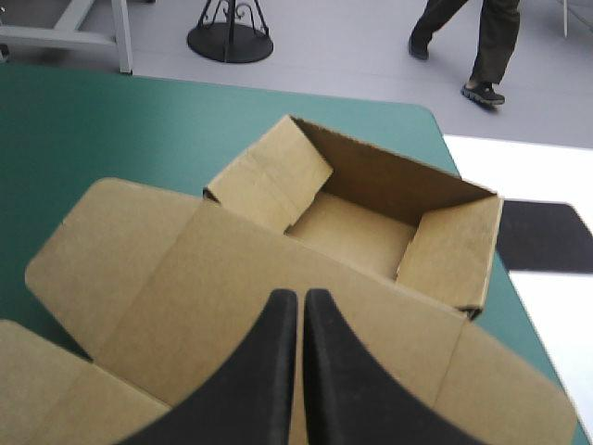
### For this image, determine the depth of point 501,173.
42.5 inches

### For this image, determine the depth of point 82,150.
25.5 inches

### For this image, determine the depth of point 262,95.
32.4 inches

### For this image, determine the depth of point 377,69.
112.1 inches

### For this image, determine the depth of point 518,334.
20.7 inches

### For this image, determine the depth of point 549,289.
32.5 inches

